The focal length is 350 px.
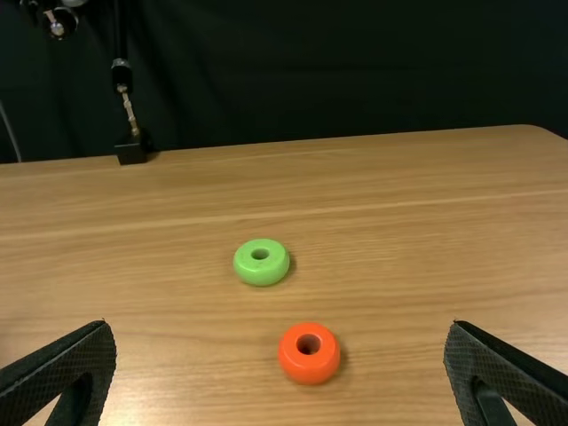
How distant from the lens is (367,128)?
0.706 metres

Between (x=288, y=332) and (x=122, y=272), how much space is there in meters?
0.194

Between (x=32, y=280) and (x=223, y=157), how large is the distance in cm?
31.8

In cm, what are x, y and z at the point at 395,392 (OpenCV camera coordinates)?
(7.8, 11.9, 22.7)

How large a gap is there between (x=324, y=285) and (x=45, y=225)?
361 millimetres

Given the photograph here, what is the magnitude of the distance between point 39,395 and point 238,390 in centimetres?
19.0

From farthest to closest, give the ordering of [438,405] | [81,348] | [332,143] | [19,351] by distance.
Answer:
[332,143]
[19,351]
[438,405]
[81,348]

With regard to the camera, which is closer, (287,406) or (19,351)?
(287,406)

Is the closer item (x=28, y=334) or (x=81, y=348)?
(x=81, y=348)

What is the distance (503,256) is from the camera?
1.075 ft

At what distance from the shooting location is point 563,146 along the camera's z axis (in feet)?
1.701

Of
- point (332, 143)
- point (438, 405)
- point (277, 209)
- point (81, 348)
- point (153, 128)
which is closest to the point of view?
point (81, 348)

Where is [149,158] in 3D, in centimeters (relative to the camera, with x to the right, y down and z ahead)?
(-22.0, -9.6, 58.8)

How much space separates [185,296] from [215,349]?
0.067 m

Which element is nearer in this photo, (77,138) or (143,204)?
(143,204)

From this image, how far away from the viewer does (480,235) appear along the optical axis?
35.7 centimetres

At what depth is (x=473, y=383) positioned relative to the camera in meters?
0.081

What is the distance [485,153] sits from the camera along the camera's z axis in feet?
1.691

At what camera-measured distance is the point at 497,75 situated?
0.641 m

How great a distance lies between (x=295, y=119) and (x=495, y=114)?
1.306 feet

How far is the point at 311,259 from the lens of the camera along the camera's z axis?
1.133 feet

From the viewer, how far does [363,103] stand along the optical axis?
68.1 cm

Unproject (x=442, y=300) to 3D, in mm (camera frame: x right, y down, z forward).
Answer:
(139, 73, 290)
